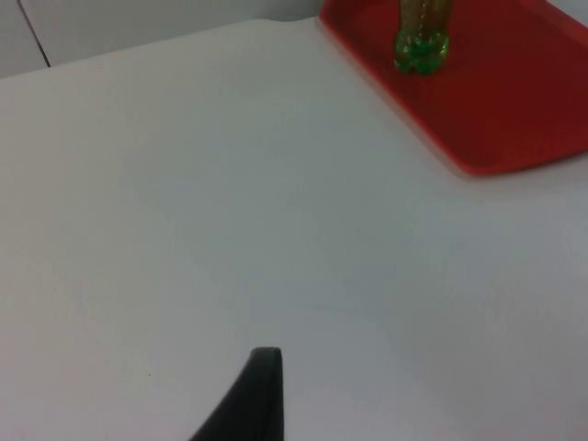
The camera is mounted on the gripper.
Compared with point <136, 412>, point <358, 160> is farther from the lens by 0.153 m.
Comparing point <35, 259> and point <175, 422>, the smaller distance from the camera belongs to point <175, 422>.
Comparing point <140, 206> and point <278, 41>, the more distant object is point <278, 41>.
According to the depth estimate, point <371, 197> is 0.530 m from the camera.
